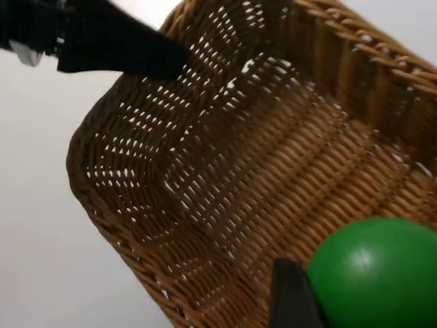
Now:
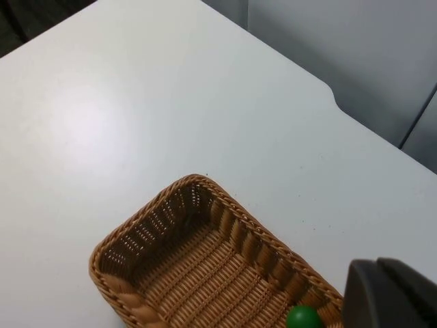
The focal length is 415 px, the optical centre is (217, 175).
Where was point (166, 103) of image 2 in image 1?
out of view
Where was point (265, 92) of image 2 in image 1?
out of view
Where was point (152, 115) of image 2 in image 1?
out of view
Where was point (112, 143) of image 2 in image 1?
out of view
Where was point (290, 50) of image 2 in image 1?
out of view
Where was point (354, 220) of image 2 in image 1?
out of view
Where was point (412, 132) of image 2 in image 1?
out of view
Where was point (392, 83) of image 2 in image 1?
out of view
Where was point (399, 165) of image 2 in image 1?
out of view
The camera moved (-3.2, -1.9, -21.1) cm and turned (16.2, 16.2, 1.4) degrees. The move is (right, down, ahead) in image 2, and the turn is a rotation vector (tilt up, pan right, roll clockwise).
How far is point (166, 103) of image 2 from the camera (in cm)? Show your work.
In image 1: out of view, so can't triangulate
Depth by eye ≈ 70.9 cm
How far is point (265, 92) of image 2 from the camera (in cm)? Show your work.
In image 1: out of view, so can't triangulate
Depth by eye ≈ 72.0 cm
